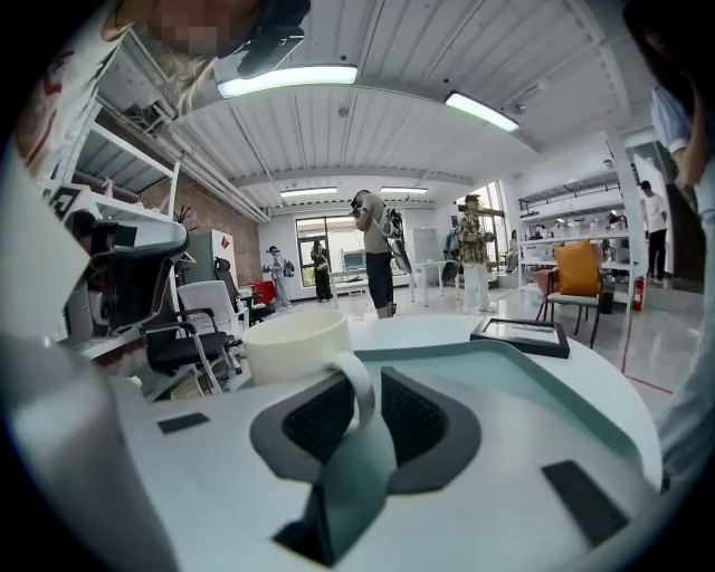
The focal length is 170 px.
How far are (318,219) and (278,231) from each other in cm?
124.8

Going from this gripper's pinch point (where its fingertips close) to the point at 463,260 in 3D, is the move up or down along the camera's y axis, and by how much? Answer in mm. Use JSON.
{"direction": "up", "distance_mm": 357}

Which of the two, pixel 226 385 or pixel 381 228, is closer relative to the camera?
pixel 226 385

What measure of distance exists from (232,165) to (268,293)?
9.528ft

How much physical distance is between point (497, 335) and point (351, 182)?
14.271 ft

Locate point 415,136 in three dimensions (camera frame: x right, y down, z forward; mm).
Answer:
(865, -2475, 2224)

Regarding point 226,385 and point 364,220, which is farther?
point 364,220

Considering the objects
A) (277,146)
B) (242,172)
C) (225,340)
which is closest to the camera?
(225,340)

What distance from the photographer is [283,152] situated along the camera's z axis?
7.460 ft

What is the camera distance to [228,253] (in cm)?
201.7

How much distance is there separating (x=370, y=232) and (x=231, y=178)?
3.234 meters

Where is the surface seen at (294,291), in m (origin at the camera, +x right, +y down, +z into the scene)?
(-2.077, 0.187, 4.891)

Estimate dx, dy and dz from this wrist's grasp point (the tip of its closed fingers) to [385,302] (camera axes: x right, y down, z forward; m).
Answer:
(0.262, 0.141, 1.762)

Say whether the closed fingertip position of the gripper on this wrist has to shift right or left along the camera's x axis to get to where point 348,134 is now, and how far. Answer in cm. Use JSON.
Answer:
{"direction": "left", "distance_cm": 23.0}

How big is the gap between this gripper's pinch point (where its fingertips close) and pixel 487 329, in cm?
29.7

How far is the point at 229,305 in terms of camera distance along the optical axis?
126.5 centimetres

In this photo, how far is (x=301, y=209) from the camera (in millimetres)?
4557

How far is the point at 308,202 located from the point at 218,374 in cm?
466.1

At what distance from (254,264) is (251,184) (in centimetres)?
211.6

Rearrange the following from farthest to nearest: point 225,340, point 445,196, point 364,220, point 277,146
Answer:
point 445,196 → point 277,146 → point 364,220 → point 225,340

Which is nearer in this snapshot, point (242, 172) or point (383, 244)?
point (383, 244)

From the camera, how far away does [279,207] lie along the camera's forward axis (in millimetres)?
4418

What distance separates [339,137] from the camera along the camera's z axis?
7.134 ft

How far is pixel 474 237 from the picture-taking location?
1814mm

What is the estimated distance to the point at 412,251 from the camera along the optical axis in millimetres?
5151

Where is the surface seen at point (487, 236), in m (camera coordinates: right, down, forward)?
(1.526, -0.597, 1.761)

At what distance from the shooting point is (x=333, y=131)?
201.0 centimetres
